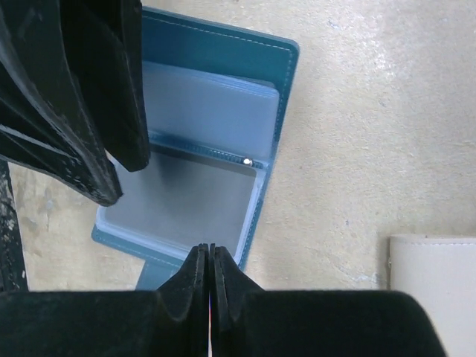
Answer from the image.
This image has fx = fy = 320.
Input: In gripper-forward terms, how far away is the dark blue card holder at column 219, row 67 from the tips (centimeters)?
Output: About 5.8 centimeters.
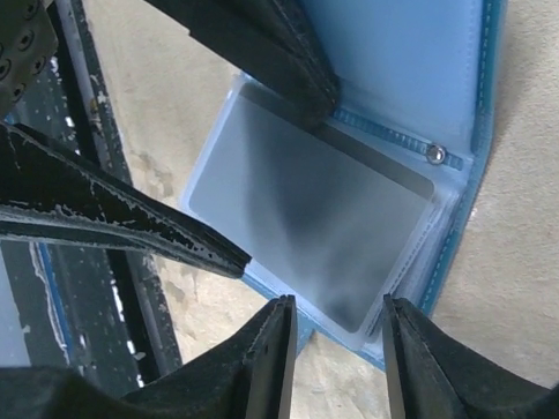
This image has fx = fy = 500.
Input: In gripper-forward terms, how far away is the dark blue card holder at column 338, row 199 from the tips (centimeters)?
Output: About 3.8 centimeters.
